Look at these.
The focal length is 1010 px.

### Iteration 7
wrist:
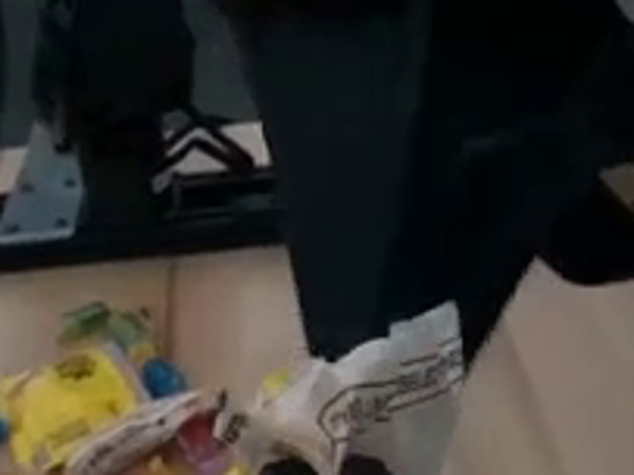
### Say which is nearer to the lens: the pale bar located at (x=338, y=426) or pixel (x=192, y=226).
The pale bar located at (x=338, y=426).

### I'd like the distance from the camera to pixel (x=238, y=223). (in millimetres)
633 millimeters.

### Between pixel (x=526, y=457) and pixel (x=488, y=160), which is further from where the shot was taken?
Pixel (x=526, y=457).


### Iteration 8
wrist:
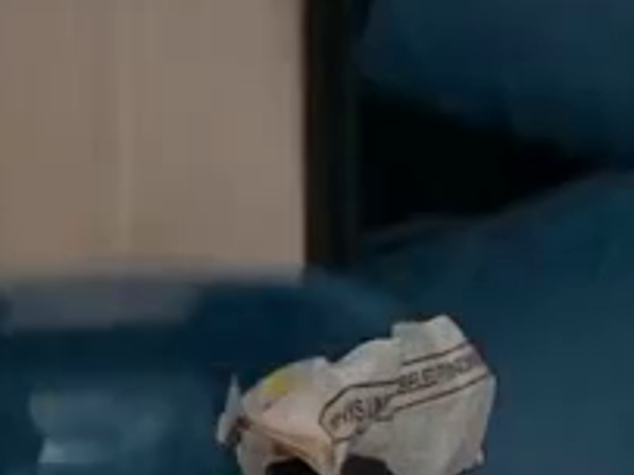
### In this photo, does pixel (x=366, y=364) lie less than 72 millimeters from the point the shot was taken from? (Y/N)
N.

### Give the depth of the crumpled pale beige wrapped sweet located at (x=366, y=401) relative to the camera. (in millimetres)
121 millimeters.

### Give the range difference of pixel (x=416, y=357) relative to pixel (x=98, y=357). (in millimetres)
-134 millimeters.

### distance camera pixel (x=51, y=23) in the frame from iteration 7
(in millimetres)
551 millimeters.

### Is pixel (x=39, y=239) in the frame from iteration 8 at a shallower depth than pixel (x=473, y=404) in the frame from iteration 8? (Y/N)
N.

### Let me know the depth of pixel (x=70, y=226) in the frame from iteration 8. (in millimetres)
286 millimeters.

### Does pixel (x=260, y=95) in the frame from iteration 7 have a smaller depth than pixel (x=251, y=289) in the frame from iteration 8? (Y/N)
Y.

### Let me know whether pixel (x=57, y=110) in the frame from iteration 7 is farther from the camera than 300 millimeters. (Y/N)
Y.

